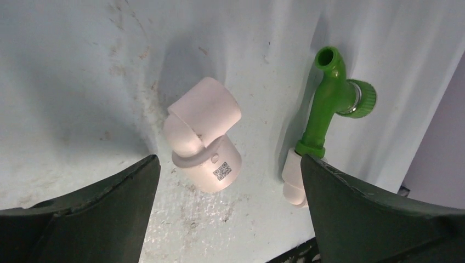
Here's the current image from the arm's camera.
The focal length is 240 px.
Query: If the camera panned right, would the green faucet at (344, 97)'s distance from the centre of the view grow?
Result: no
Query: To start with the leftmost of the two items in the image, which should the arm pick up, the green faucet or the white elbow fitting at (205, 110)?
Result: the white elbow fitting
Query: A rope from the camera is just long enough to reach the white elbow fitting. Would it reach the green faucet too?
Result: no
